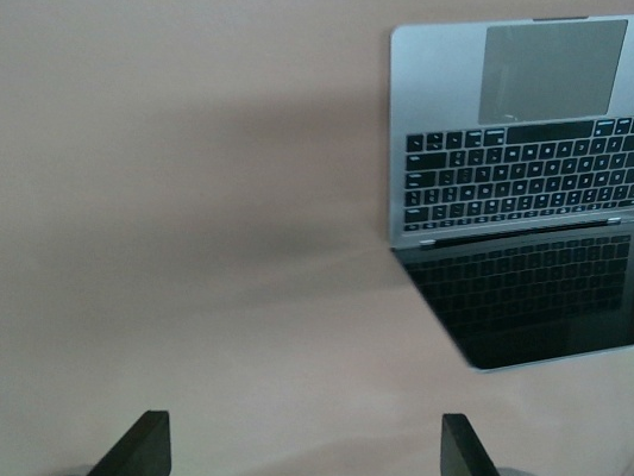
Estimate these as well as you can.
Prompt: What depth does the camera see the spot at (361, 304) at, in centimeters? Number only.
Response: 50.6

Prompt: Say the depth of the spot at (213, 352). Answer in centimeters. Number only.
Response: 50.6

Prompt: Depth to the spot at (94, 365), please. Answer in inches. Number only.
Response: 19.4

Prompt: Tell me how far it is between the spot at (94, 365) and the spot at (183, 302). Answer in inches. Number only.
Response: 4.8

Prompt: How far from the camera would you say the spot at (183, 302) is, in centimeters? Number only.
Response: 47.4

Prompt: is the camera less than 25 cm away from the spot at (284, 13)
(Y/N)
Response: N.

